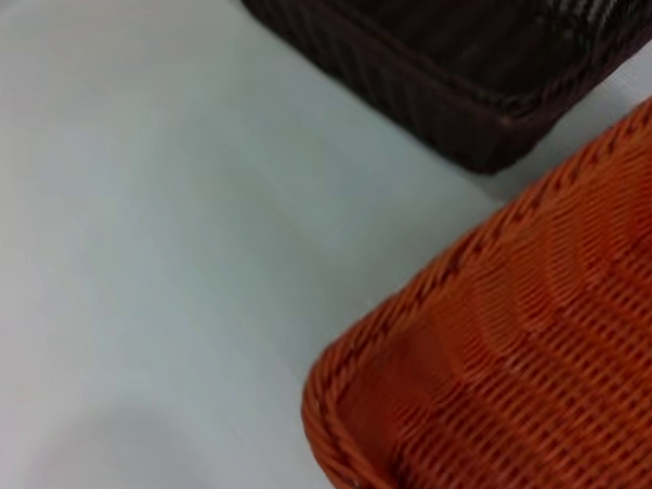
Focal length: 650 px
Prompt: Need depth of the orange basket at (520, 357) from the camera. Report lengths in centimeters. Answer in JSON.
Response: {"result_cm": 33.4}

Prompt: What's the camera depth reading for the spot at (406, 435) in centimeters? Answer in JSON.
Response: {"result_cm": 31.6}

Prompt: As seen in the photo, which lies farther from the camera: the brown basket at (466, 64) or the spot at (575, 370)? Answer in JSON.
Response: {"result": "brown basket at (466, 64)"}

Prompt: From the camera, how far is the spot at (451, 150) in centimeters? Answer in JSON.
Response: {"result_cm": 39.2}

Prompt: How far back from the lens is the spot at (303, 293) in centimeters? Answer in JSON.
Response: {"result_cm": 37.5}

